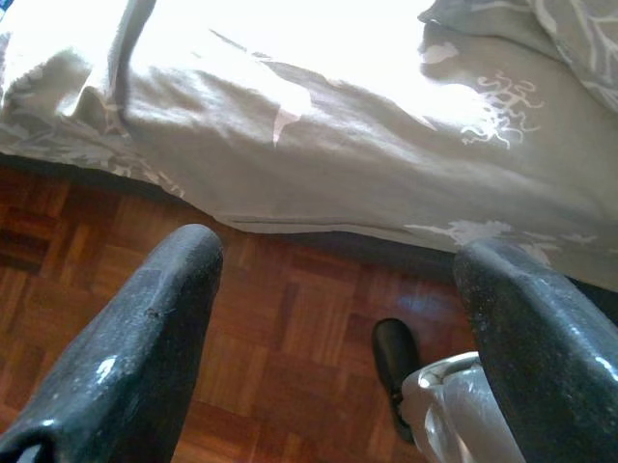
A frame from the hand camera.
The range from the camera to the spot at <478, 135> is 27cm.
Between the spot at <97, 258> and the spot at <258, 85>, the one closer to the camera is the spot at <258, 85>.
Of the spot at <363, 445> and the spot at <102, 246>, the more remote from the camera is the spot at <102, 246>.
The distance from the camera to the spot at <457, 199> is 30cm.
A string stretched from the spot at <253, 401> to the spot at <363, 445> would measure 21cm.
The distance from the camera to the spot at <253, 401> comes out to 69cm.
